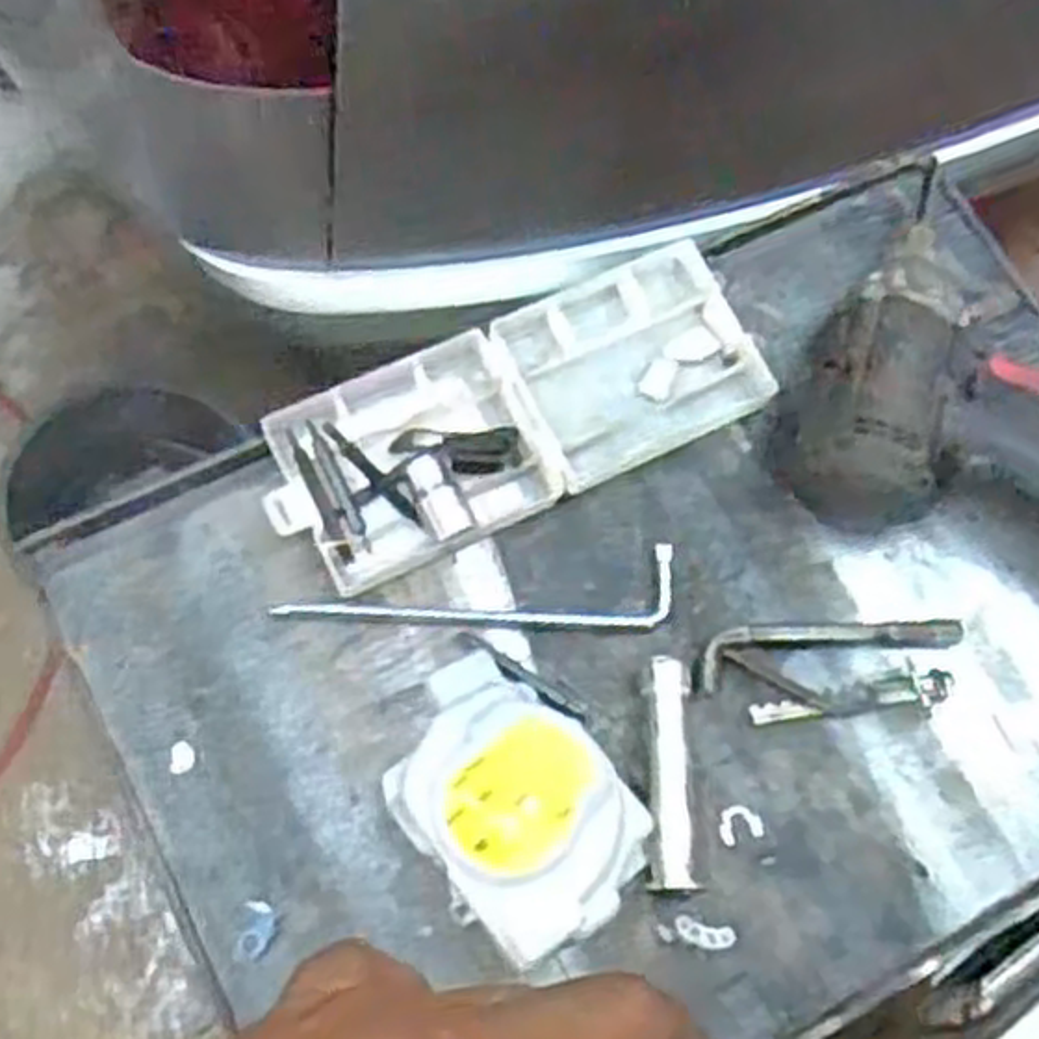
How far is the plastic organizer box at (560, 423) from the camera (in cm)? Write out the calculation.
Edge pixels: (269, 525), (735, 315)
True span ≈ 23.1 cm
Span in pixels = √((735 − 269)² + (525 − 315)²) = 511 px
Focal length ≈ 1260 px
Distance from the camera = focal length × true span / span in pixels = 1260 × 23.1 / 511 = 57.0 cm
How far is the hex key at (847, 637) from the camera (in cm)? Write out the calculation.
Edge pixels: (700, 671), (961, 621)
True span ≈ 11.5 cm
Span in pixels = √((961 − 700)² + (671 − 621)²) = 266 px
Distance from the camera = focal length × true span / span in pixels = 1260 × 11.5 / 266 = 54.5 cm
